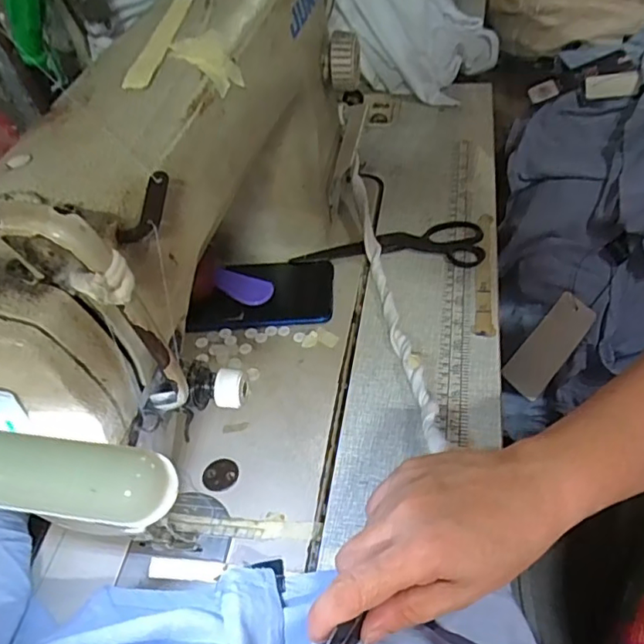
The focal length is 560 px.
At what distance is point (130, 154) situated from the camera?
0.252 meters

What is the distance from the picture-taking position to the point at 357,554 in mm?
257

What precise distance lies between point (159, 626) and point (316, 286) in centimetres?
30.9

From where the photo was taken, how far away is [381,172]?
61.1cm

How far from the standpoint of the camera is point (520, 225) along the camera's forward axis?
63.6 cm

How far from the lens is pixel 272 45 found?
389 millimetres

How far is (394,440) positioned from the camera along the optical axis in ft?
1.254

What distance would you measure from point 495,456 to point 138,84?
25.1 centimetres

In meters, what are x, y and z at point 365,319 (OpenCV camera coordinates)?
(0.038, 0.000, 0.470)

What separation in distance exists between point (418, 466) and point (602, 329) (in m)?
0.402

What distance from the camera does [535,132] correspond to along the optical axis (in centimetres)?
70.4

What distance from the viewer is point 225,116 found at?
31.6 cm

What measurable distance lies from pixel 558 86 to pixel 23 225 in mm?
740

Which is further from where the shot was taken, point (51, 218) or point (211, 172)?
point (211, 172)

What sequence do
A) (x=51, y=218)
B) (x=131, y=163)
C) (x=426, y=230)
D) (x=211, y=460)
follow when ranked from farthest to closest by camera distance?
(x=426, y=230)
(x=211, y=460)
(x=131, y=163)
(x=51, y=218)

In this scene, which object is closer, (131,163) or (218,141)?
(131,163)

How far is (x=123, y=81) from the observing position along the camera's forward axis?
0.949 ft

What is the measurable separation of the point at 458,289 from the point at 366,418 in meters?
0.154

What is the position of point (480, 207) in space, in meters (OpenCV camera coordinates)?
(0.158, -0.110, 0.560)

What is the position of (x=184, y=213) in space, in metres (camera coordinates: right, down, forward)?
(-0.061, -0.047, 0.269)

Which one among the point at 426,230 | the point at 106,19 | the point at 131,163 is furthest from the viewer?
the point at 106,19

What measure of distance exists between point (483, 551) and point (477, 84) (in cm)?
65.0

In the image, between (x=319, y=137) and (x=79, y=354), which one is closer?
(x=79, y=354)
